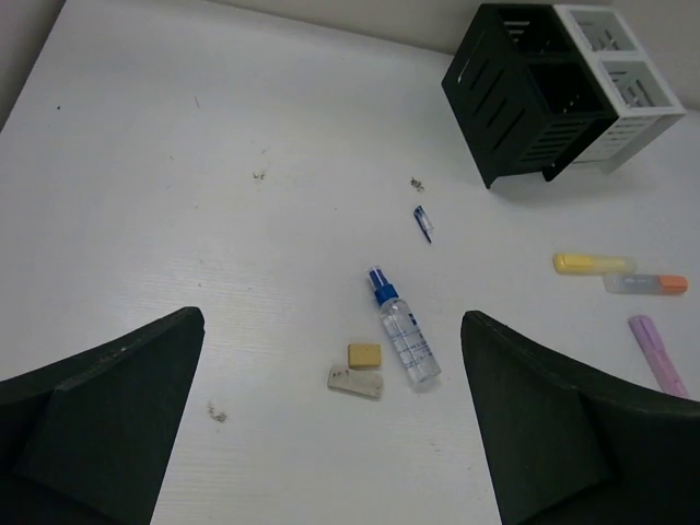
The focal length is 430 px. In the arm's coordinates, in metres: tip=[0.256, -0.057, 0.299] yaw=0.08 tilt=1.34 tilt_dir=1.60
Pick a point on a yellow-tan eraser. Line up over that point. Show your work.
Yellow-tan eraser: pixel (363, 356)
Going straight down, the gripper lands at: (276, 417)
Gap right in the picture ≈ 0.082 m
Gap up in the picture ≈ 0.062 m
Picture right, in the arm's axes = (cos(yaw), sin(yaw)) = (cos(0.08), sin(0.08)) = (0.997, 0.080)
Picture up, in the arm's axes = (-sin(yaw), cos(yaw)) = (-0.080, 0.997)
Move = gap right × picture right + gap up × picture up = 0.082 × (0.997, 0.080) + 0.062 × (-0.080, 0.997) = (0.077, 0.068) m
Target = tip + move = (0.256, -0.057) + (0.077, 0.068) = (0.333, 0.011) m
Distance to move = √(0.077² + 0.068²) = 0.103 m
Lined up to begin with (within 0.02 m)? 0.103 ≥ 0.02, so no
